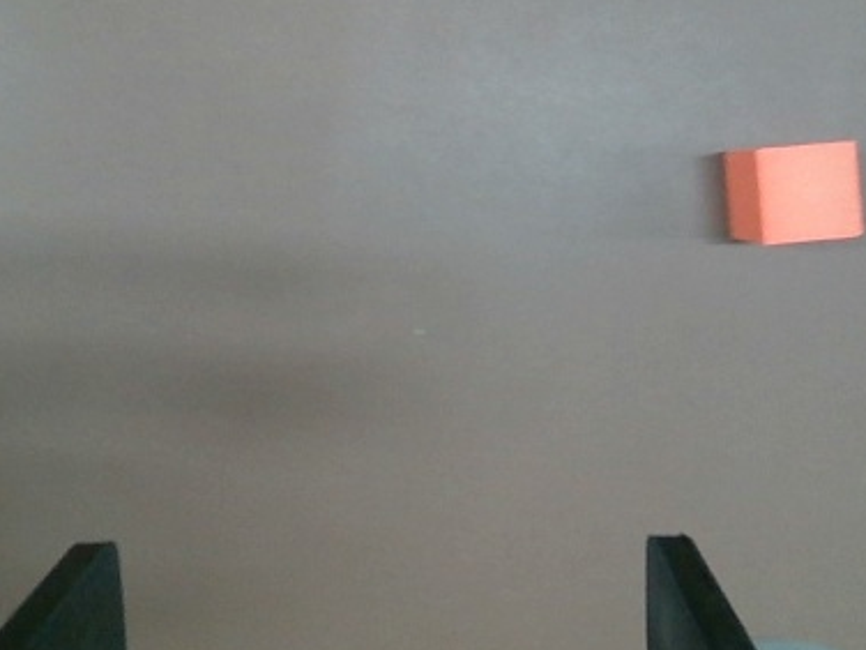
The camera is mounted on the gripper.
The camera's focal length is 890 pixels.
left/right shift for the orange block: 225 millimeters to the right.
the orange block along-axis distance ahead of gripper: 381 millimeters.
